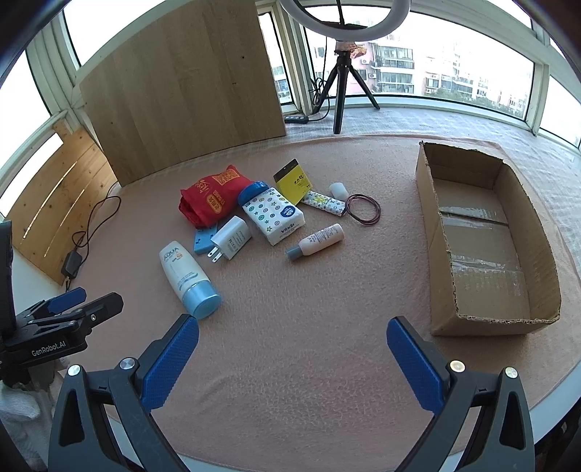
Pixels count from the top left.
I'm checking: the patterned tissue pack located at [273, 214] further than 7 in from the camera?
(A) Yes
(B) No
(A)

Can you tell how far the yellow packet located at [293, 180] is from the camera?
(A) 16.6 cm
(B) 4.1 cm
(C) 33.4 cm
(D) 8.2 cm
(C)

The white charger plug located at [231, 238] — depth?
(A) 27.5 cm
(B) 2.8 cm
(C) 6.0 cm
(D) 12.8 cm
(A)

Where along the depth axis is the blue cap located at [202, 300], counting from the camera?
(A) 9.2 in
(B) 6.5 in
(A)

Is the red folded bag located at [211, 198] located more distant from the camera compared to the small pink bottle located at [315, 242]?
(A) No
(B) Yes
(B)

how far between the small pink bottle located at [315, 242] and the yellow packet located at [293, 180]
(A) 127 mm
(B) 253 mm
(A)

